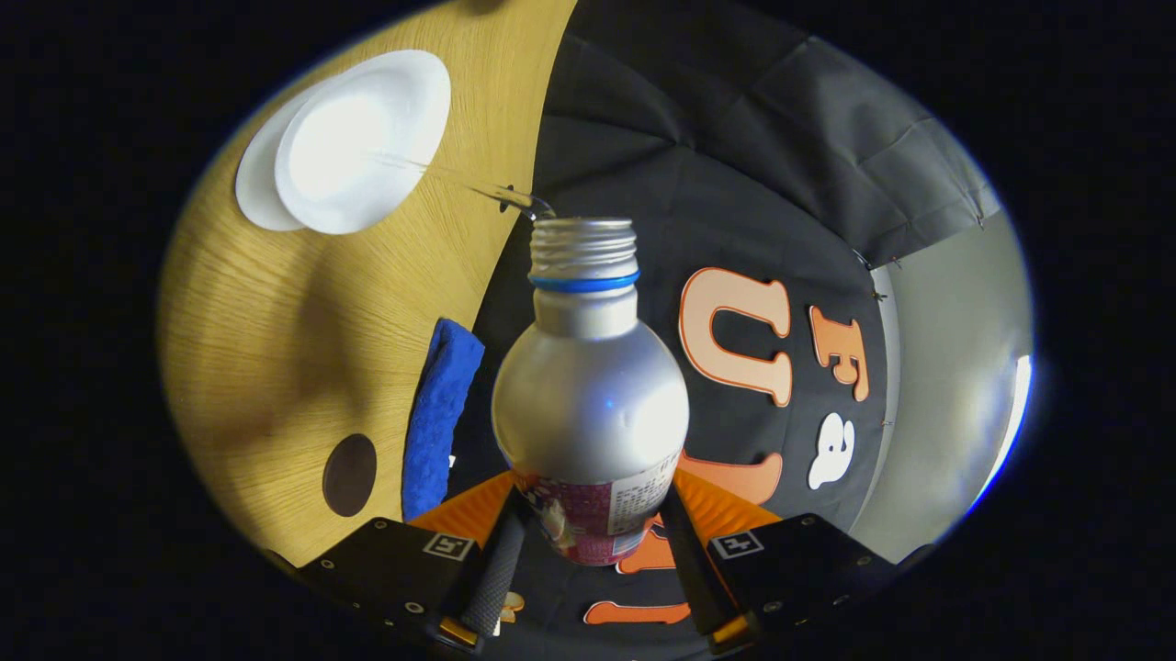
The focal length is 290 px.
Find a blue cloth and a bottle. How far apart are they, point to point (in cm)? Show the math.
Blue cloth: pixel (455, 347), depth ≈ 34.2 cm
Bottle: pixel (590, 407), depth ≈ 7.3 cm
Difference in the image plane ≈ 17.1 cm
Depth difference = 34.2 − 7.3 = 26.9 cm
Straight-line distance = √(difference in the image plane² + depth difference²) = √(17.1² + 26.9²) = 31.9 cm
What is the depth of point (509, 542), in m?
0.08
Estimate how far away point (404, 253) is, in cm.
21.7
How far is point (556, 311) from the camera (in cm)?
7.7
